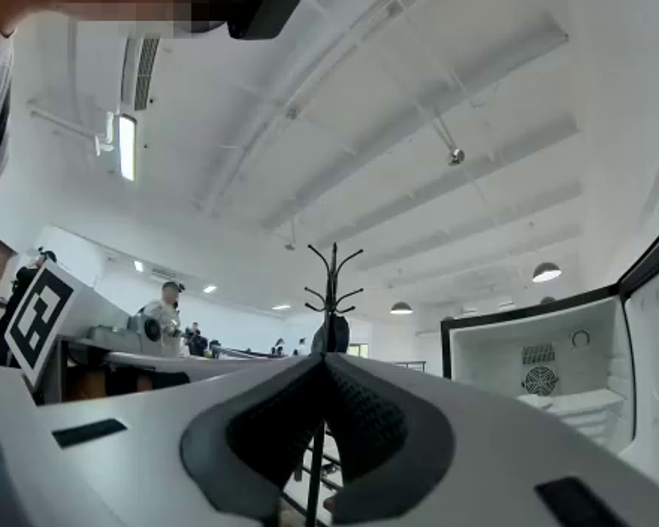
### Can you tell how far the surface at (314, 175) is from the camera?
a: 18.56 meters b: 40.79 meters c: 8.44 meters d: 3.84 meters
d: 3.84 meters

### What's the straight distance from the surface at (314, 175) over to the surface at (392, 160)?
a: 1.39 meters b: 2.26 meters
a: 1.39 meters

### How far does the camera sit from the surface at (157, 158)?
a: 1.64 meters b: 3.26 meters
b: 3.26 meters

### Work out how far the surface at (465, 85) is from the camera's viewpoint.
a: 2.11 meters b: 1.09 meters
a: 2.11 meters

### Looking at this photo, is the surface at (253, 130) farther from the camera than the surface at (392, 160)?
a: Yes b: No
b: No

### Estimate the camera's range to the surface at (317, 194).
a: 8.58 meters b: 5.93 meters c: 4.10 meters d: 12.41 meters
c: 4.10 meters

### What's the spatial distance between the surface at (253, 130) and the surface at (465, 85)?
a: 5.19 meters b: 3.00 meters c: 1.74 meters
b: 3.00 meters

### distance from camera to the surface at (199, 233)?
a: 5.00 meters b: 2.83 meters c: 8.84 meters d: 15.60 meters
a: 5.00 meters

